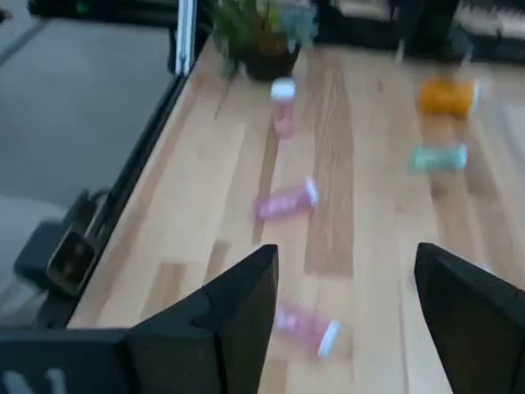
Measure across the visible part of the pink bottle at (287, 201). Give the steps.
True size ≈ 6.7 cm
Edge pixels: (255, 215), (316, 190)
Apparent size = √((316 - 255)² + (215 - 190)²) = 66 px
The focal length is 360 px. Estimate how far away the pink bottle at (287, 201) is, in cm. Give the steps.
Distance = focal length × true size / apparent size = 360 × 6.7 / 66 = 36.5 cm
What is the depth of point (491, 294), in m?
0.071
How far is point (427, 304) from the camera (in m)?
0.097
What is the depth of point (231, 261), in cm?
32.7
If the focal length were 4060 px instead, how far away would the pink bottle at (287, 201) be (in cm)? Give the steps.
Distance = focal length × true size / apparent size = 4060 × 6.7 / 66 = 412.2 cm
